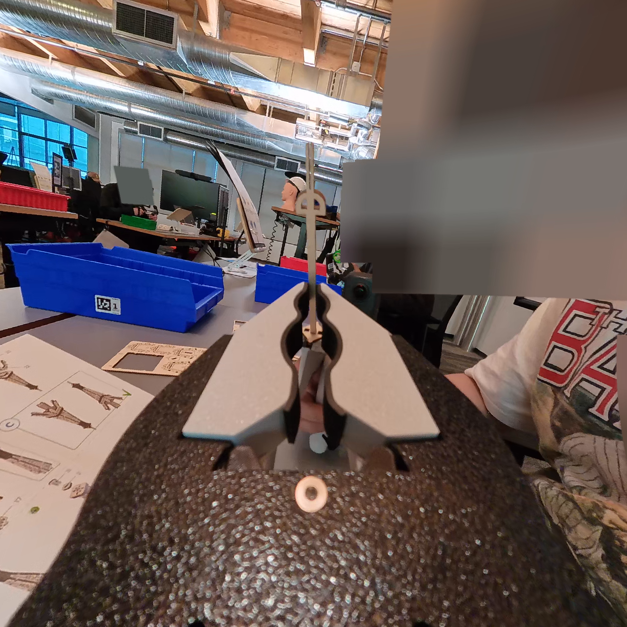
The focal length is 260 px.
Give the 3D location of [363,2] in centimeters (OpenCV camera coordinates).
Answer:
(52.4, -323.2, 273.1)

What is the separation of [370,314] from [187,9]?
199.27 inches

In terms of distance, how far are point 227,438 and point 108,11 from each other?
479.7cm

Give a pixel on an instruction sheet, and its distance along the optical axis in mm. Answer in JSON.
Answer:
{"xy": [51, 407], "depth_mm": 209}

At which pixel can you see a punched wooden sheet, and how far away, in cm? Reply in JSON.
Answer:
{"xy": [152, 354], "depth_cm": 38.5}

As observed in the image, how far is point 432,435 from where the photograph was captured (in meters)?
0.064

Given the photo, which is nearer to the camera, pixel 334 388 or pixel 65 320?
pixel 334 388

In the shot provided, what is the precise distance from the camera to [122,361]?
0.354m

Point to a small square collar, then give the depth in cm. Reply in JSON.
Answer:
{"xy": [312, 334], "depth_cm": 17.3}

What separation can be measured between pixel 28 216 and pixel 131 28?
2.685 meters

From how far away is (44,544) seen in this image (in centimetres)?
14.5

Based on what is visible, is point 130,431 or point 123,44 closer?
point 130,431

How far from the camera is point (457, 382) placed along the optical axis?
404 millimetres

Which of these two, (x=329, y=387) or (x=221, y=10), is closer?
(x=329, y=387)

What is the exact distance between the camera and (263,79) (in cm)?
300.5

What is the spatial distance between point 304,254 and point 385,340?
2814 mm

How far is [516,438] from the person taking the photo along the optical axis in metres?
0.397

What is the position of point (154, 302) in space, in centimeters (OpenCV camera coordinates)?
(-27.5, -1.8, 45.5)

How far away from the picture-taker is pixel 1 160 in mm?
3225

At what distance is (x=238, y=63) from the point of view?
2.930 meters

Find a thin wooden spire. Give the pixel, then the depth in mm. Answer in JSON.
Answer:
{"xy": [311, 244], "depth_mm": 127}
